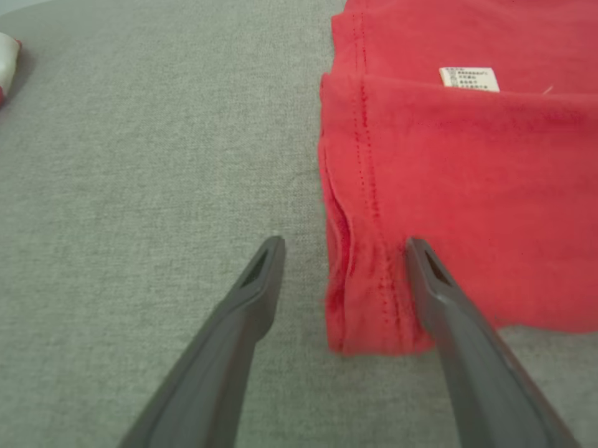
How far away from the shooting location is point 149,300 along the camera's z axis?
112 millimetres

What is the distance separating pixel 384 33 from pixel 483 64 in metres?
0.055

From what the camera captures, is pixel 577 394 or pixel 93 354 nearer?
pixel 577 394

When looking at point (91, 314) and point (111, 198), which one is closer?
point (91, 314)

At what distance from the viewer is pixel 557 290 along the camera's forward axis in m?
0.090

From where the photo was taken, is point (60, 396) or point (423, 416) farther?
point (60, 396)

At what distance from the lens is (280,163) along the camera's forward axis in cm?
13.1

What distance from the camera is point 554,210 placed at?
0.102 meters

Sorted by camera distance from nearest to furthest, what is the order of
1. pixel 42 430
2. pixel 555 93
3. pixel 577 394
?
pixel 577 394
pixel 42 430
pixel 555 93

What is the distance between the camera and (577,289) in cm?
8.9

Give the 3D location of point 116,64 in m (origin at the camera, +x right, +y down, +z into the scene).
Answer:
(-0.107, -0.095, 0.191)

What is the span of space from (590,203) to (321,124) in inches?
4.46

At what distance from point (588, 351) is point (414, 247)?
66mm

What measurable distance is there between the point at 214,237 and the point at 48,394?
0.076 m

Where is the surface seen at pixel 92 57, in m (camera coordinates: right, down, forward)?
(-0.128, -0.104, 0.201)

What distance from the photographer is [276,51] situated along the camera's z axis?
0.568 feet

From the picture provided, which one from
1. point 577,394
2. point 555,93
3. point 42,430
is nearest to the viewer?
point 577,394

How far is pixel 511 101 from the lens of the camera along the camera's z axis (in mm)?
120

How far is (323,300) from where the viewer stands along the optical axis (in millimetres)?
102

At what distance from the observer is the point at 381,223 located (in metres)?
0.110

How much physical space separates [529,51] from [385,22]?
78 mm

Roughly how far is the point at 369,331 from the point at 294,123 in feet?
0.319

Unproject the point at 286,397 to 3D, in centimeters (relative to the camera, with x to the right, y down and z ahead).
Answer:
(-0.4, 5.4, 9.2)
